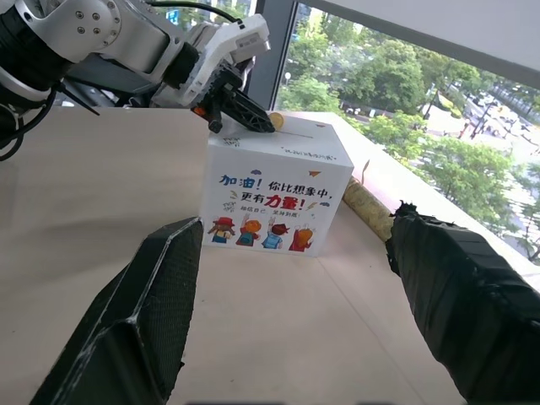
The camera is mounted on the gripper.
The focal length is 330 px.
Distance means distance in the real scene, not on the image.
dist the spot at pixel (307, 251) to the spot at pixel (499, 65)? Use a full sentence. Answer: distance from the spot at pixel (307, 251) to the spot at pixel (499, 65) is roughly 52.0 centimetres
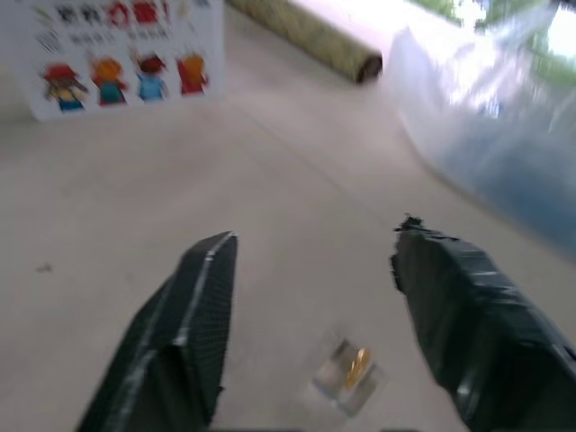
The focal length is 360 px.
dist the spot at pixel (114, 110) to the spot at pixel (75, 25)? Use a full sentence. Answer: distance from the spot at pixel (114, 110) to the spot at pixel (75, 25) is roughly 7.2 centimetres
